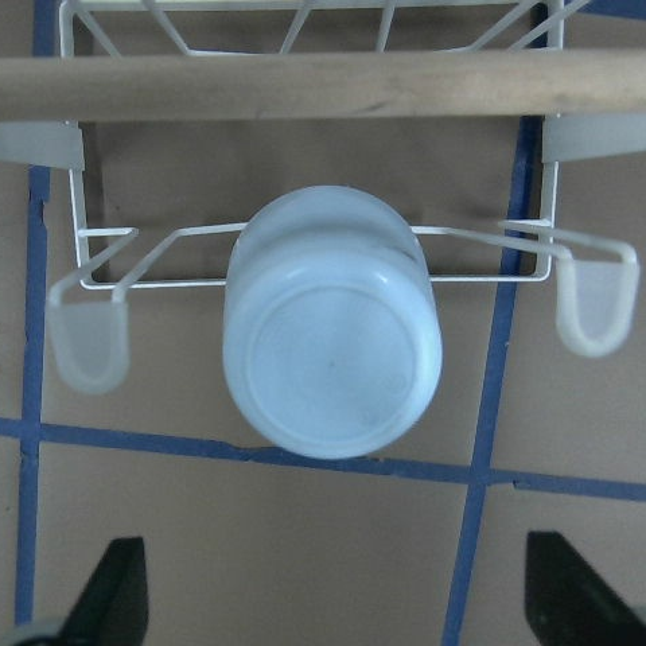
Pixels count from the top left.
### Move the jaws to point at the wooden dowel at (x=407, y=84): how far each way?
Right: 14mm and up: 110mm.

